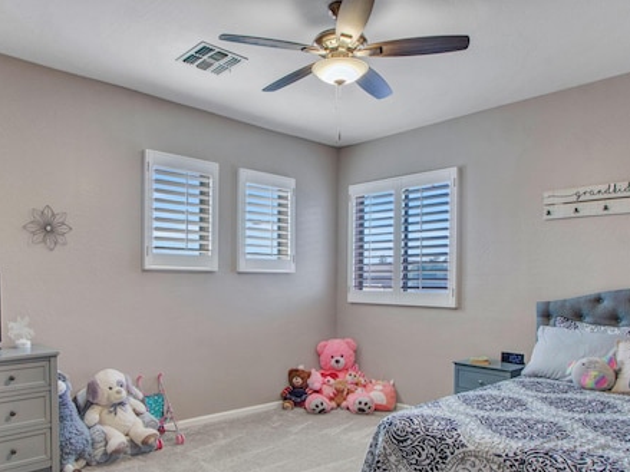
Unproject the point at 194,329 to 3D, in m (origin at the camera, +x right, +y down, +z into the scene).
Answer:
(-1.04, 0.80, 4.36)

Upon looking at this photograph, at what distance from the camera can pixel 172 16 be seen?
117 inches

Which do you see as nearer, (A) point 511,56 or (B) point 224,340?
(A) point 511,56

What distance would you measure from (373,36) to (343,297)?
299cm

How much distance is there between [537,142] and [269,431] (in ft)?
10.4

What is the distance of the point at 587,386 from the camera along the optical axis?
3.13 meters

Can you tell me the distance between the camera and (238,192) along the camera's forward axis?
4740 mm

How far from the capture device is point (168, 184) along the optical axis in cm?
424

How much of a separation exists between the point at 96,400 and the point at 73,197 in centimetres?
146

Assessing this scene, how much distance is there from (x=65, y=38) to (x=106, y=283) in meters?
1.68

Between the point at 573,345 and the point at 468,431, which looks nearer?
the point at 468,431

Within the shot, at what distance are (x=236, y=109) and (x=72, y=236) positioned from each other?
5.69 feet

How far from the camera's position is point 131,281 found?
3.98 meters

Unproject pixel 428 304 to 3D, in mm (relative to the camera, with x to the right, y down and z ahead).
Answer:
(1044, 646, 4801)

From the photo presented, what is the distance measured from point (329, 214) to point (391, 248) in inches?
33.3

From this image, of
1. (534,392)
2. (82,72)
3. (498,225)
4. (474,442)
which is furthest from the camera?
(498,225)

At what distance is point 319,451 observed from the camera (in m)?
3.69

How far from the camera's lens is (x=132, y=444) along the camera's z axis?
138 inches

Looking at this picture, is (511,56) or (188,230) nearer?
(511,56)

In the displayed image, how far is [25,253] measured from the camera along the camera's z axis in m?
3.44

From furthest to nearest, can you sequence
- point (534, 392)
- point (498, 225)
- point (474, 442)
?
point (498, 225)
point (534, 392)
point (474, 442)

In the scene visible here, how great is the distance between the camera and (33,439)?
292 centimetres

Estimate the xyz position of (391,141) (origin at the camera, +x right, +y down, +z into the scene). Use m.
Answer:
(0.75, -0.93, 5.26)
